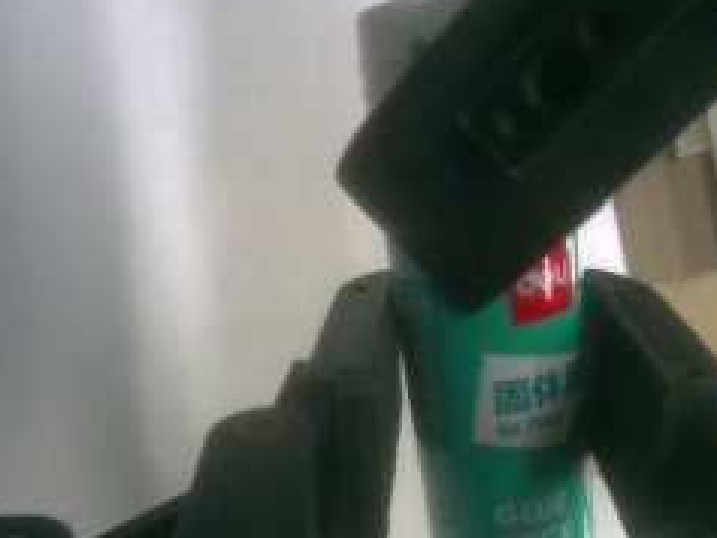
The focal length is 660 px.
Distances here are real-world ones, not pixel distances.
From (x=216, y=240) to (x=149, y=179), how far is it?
0.018 meters

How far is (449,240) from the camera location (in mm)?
71

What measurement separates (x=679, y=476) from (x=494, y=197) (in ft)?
0.122

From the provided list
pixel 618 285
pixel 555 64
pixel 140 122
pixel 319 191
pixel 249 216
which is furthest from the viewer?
pixel 319 191

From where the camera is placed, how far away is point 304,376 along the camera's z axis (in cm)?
7.7

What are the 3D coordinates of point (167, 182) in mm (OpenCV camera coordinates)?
(-37, -17, 134)

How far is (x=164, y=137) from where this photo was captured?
13.6 centimetres

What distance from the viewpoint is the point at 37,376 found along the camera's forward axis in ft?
0.343

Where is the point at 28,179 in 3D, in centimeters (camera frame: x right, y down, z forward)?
(-5.2, -1.4, 11.0)

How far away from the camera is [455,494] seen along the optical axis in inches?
3.27

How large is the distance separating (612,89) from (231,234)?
0.100 metres

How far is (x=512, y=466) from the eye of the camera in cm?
8.0

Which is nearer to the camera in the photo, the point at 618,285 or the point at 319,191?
the point at 618,285

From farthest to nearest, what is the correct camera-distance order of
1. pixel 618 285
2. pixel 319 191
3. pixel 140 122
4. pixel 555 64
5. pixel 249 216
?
pixel 319 191, pixel 249 216, pixel 140 122, pixel 618 285, pixel 555 64

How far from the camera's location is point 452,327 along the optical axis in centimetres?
7.8

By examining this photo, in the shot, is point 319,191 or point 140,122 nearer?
point 140,122

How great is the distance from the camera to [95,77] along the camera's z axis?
125mm

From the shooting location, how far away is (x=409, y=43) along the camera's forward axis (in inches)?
3.45

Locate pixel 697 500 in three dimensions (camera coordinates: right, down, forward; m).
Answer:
(0.038, 0.026, 0.070)

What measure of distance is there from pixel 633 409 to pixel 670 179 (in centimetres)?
165.8

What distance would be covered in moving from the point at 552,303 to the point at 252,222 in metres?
0.090

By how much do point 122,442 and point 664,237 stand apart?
1.652 metres

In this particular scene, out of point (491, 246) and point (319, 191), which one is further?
point (319, 191)
